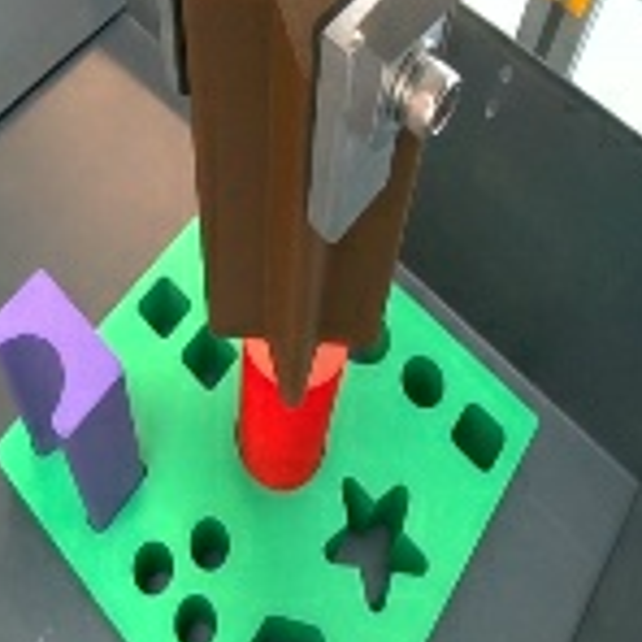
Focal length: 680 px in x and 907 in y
Operator: Please compare the point at (x=71, y=388) and the point at (x=505, y=596) and say which is nearer to the camera.
Robot: the point at (x=71, y=388)
Operator: In this picture, how far from the camera is the point at (x=488, y=223)?
Robot: ~458 millimetres
Operator: how far away is the point at (x=505, y=54) from the camera in this shot
Robot: ~404 millimetres
